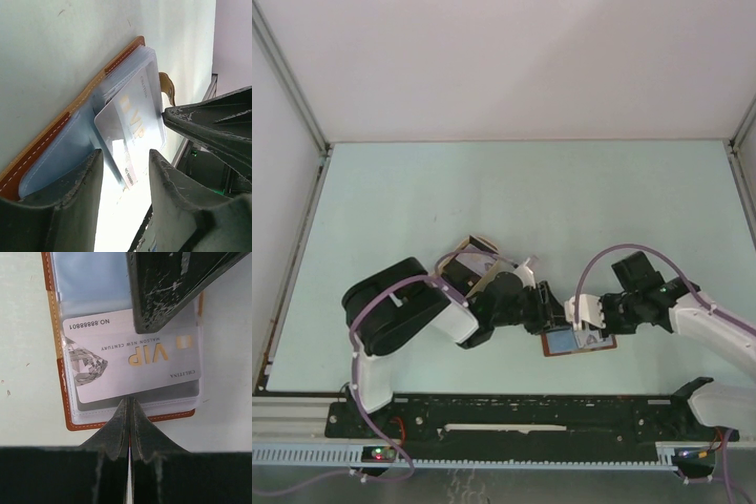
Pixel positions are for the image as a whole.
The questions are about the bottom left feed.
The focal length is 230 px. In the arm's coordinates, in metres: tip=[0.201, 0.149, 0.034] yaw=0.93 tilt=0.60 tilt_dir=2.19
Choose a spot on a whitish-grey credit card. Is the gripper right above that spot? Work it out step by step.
Whitish-grey credit card: at (133, 359)
Spot straight below the gripper: (123, 389)
Offset right in the image: about 0.004 m
Offset up in the image: about 0.028 m
Image right, in the arm's axes = (cos(yaw), sin(yaw)) = (cos(0.93), sin(0.93)) = (0.598, 0.802)
Image up, in the arm's axes = (-sin(yaw), cos(yaw)) = (-0.802, 0.598)
Move = offset right * image right + offset up * image up = 0.004 * (0.598, 0.802) + 0.028 * (-0.802, 0.598) = (-0.020, 0.020) m
New position = tip + move = (0.201, 0.149) + (-0.020, 0.020) = (0.181, 0.169) m
Distance to move = sqrt((-0.020)^2 + 0.020^2) = 0.028 m
Lined up (within 0.02 m)? 0.028 >= 0.02, so no
